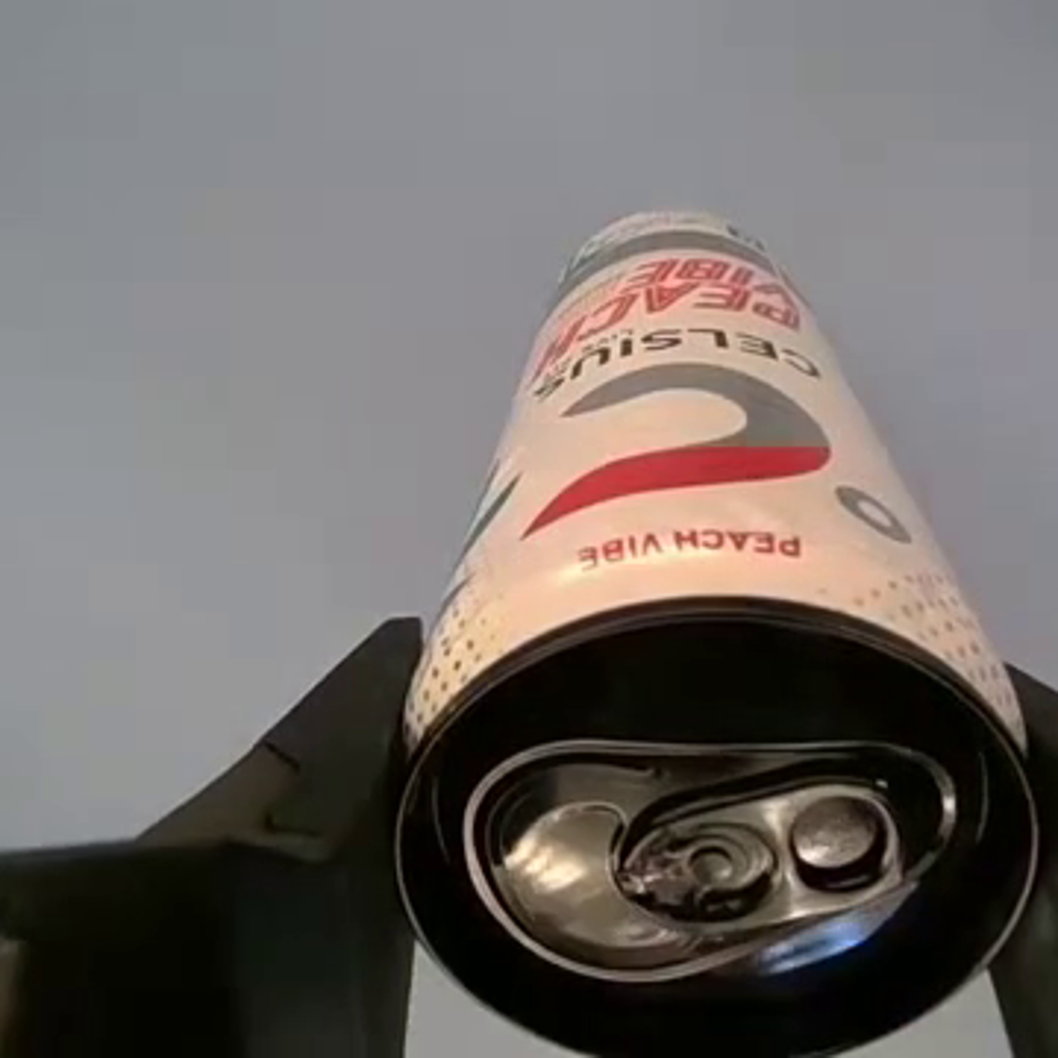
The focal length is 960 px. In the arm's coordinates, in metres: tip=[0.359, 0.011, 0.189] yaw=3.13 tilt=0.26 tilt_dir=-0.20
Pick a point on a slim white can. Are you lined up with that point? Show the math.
Slim white can: at (709, 592)
Spot straight below the gripper: (707, 696)
Offset right in the picture ≈ 0.005 m
Offset up in the picture ≈ 0.026 m
Picture right, in the arm's axes = (cos(yaw), sin(yaw)) = (cos(3.13), sin(3.13)) = (-1.000, 0.012)
Picture up, in the arm's axes = (-sin(yaw), cos(yaw)) = (-0.012, -1.000)
Move = offset right × picture right + offset up × picture up = 0.005 × (-1.000, 0.012) + 0.026 × (-0.012, -1.000) = (-0.005, -0.026) m
Target = tip + move = (0.359, 0.011) + (-0.005, -0.026) = (0.354, -0.015) m
Length of the move = √((-0.005)² + (-0.026)²) = 0.026 m
Lined up (within 0.02 m)? 0.026 ≥ 0.02, so no
